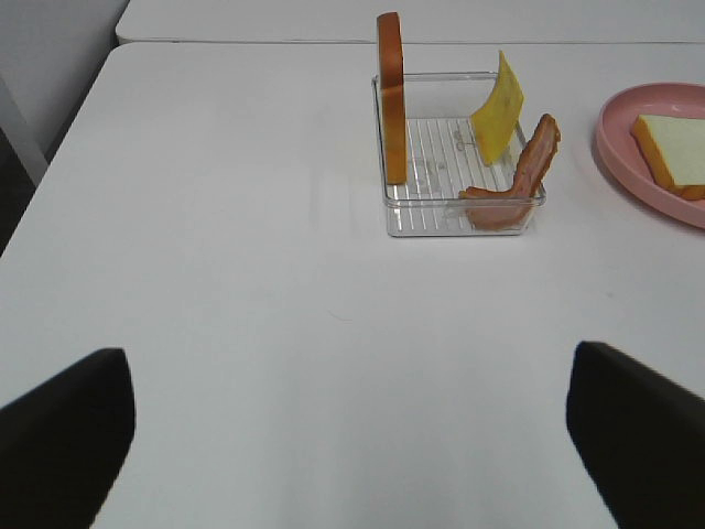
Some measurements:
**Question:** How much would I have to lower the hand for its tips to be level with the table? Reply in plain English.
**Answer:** The fingertips are 0.244 m off the table.

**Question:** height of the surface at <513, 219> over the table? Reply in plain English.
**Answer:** The surface at <513, 219> is 0.018 m above the table.

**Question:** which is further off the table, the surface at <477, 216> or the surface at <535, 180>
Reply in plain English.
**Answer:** Of the surface at <477, 216> and the surface at <535, 180>, the surface at <535, 180> is higher.

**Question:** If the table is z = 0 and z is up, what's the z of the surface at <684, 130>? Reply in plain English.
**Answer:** The surface at <684, 130> is 0.027 m above the table.

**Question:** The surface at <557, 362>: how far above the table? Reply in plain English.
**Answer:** The surface at <557, 362> is 0.000 m above the table.

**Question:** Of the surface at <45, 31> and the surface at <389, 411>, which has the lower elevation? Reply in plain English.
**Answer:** Of the surface at <45, 31> and the surface at <389, 411>, the surface at <389, 411> is lower.

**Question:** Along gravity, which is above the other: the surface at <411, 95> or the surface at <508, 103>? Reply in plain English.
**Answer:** The one that's higher is the surface at <508, 103>.

